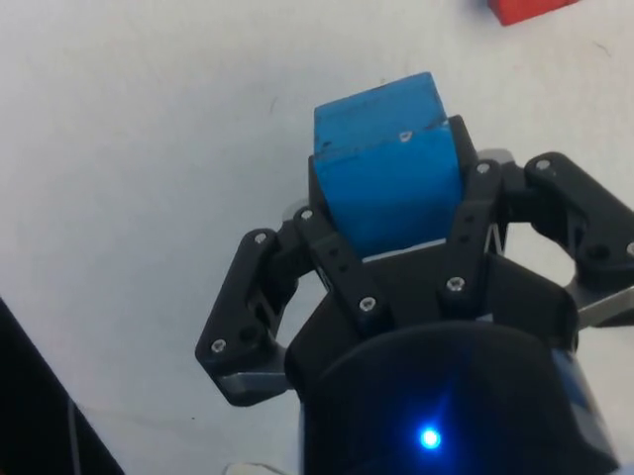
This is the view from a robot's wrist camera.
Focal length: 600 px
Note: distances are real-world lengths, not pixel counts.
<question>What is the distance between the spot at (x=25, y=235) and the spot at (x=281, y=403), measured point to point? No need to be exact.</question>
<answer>Approximately 305 millimeters</answer>
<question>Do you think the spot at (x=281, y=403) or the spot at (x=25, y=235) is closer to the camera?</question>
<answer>The spot at (x=25, y=235)</answer>
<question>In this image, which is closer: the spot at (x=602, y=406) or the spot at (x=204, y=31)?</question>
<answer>The spot at (x=204, y=31)</answer>
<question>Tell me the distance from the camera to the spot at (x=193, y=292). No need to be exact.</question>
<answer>Approximately 561 millimeters</answer>
